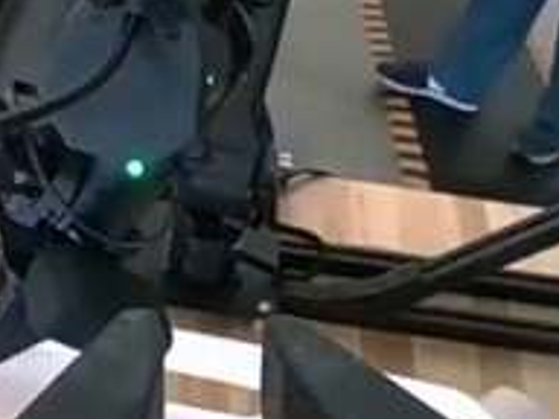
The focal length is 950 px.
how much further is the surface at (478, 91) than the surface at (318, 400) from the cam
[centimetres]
Around 229.3 cm
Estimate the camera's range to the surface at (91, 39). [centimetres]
Around 34.6 cm
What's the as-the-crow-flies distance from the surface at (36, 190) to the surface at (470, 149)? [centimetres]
Around 202.0 cm
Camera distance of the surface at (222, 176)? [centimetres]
Around 68.6 cm
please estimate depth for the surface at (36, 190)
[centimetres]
Around 40.5 cm
